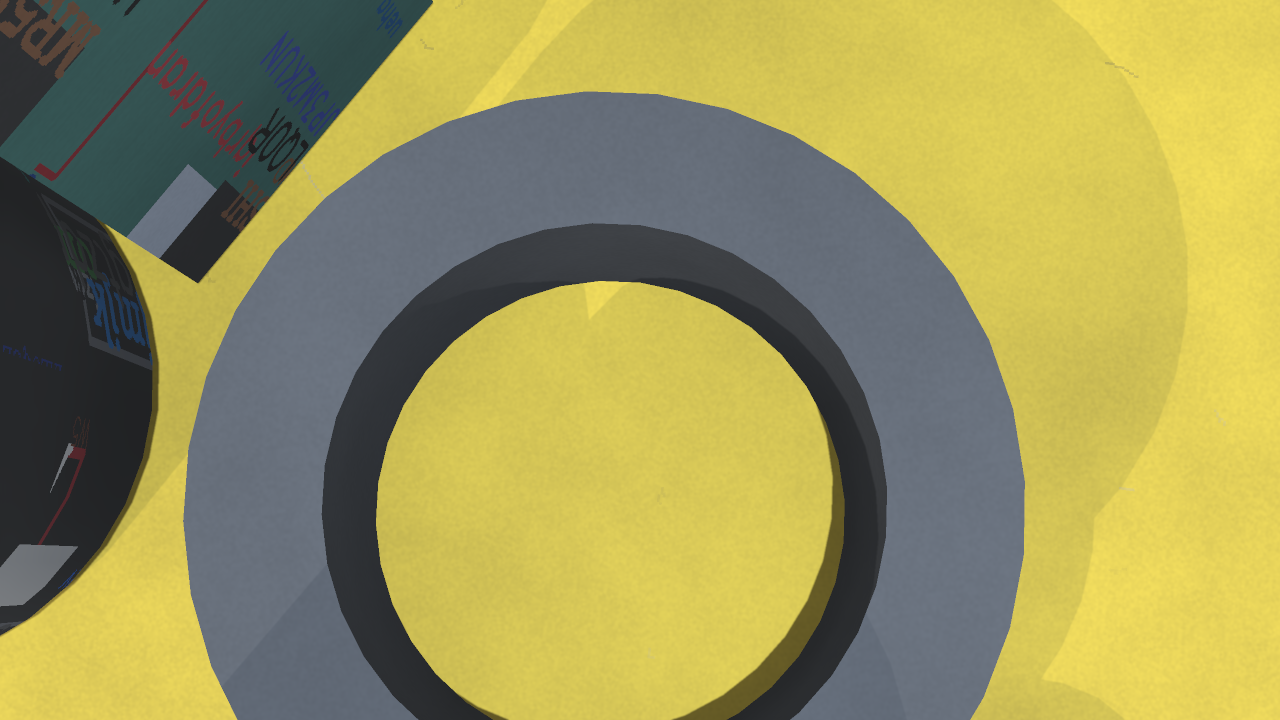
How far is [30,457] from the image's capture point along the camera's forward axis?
0.226 m

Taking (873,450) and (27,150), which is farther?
(873,450)

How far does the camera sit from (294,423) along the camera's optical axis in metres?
0.232

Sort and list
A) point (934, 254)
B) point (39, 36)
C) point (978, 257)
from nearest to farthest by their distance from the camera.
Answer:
point (39, 36)
point (934, 254)
point (978, 257)

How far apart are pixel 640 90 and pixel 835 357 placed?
2.75 inches

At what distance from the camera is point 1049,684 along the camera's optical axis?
275 millimetres

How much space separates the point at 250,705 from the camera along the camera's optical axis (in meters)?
0.228

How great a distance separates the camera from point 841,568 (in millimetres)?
273

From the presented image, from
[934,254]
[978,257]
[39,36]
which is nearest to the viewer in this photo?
[39,36]

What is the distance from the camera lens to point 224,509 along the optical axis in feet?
0.757

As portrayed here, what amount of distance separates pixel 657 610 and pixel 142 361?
9.0 centimetres

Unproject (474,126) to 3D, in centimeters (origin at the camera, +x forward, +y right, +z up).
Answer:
(23.7, -2.3, 3.2)

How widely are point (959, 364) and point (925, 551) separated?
0.026m

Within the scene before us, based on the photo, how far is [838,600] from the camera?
0.264 m

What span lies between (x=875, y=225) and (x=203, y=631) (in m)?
0.106

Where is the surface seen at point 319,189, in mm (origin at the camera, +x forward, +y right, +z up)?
(285, -53, 28)

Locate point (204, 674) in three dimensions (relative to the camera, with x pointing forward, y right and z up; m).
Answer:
(0.275, -0.070, -0.050)

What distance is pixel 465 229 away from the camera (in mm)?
235

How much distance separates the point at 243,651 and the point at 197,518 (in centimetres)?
1.9

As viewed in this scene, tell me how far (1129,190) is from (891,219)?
0.069 meters

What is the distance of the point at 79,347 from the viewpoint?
23.9 cm

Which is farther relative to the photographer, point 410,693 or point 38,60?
point 410,693
